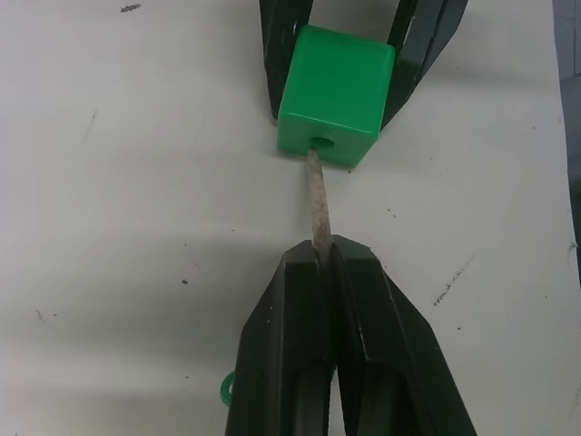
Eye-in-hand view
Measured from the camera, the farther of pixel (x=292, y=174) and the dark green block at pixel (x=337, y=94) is pixel (x=292, y=174).
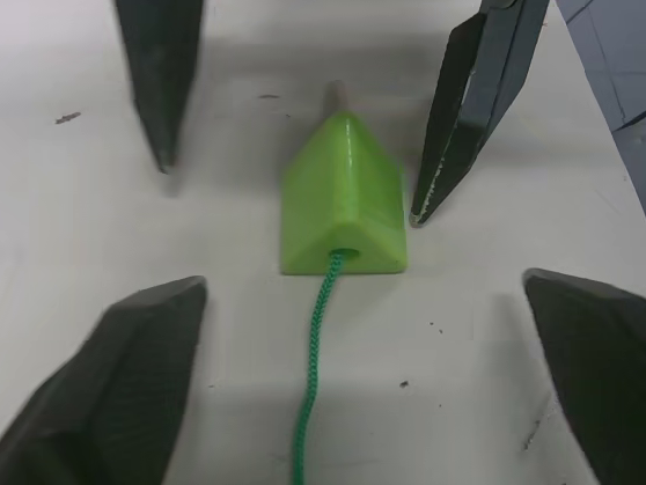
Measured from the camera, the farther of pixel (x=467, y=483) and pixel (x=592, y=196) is pixel (x=592, y=196).
